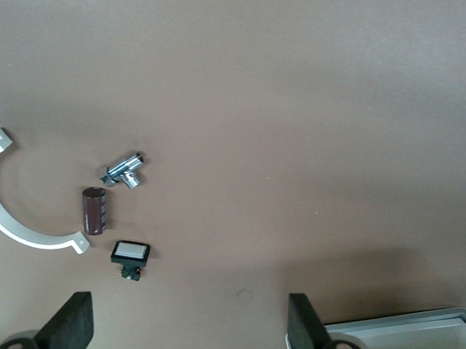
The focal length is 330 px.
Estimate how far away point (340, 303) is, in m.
0.521
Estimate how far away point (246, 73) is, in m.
0.379
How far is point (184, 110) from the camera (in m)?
0.401
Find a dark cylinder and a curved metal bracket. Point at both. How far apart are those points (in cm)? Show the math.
Dark cylinder: at (94, 211), depth: about 44.3 cm
Curved metal bracket: at (0, 216), depth: about 46.7 cm
Difference in the image plane: about 14.3 cm
Depth difference = 46.7 - 44.3 = 2.4 cm
Distance = sqrt(difference in the image plane^2 + depth difference^2) = sqrt(14.3^2 + 2.4^2) = 14.5 cm
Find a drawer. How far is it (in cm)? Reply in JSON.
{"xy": [402, 341], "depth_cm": 51.4}
